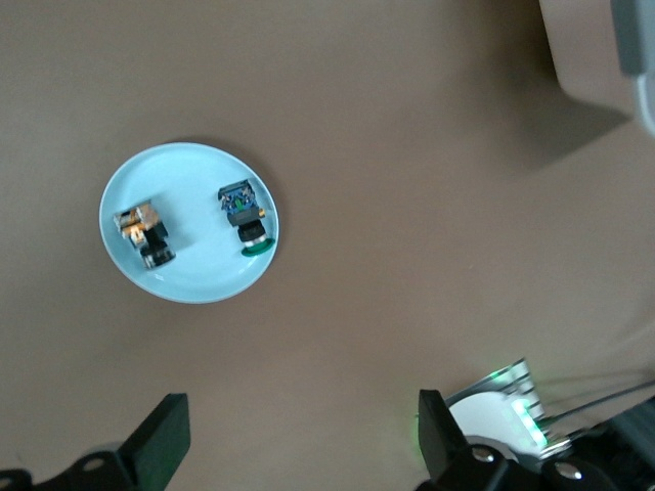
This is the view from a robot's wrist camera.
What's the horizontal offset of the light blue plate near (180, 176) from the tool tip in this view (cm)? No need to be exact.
That's 15 cm to the left.

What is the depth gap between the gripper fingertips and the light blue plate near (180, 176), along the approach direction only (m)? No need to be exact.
Around 0.26 m forward.

